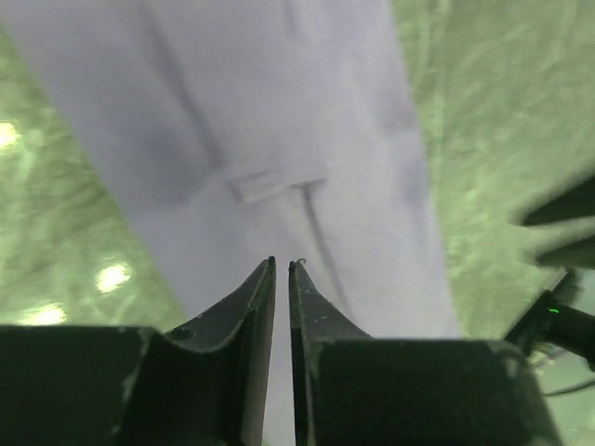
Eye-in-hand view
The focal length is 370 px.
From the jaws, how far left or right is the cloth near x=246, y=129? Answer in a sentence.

The lateral offset of the cloth near x=246, y=129 from the gripper fingertips is 26mm left.

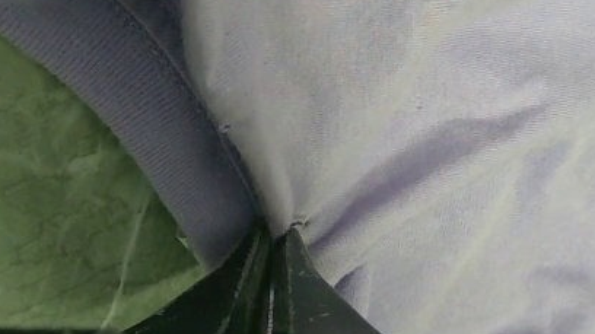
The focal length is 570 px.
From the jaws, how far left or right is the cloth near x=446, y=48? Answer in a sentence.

The lateral offset of the cloth near x=446, y=48 from the gripper fingertips is 45mm right.

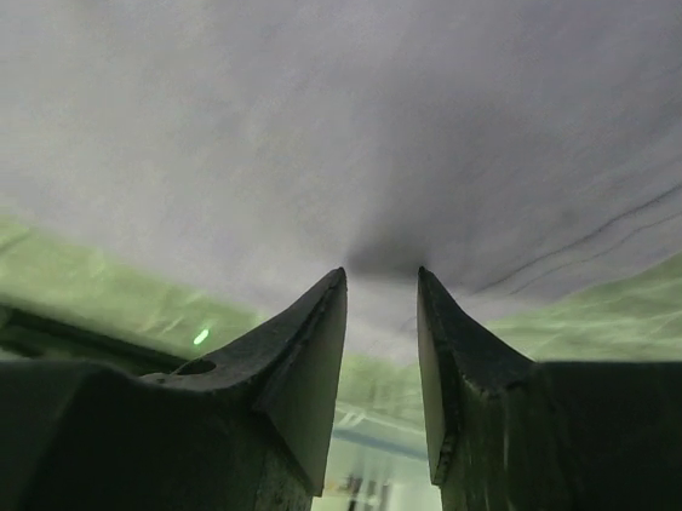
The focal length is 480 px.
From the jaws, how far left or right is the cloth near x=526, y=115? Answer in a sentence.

The lateral offset of the cloth near x=526, y=115 from the gripper fingertips is 32mm right.

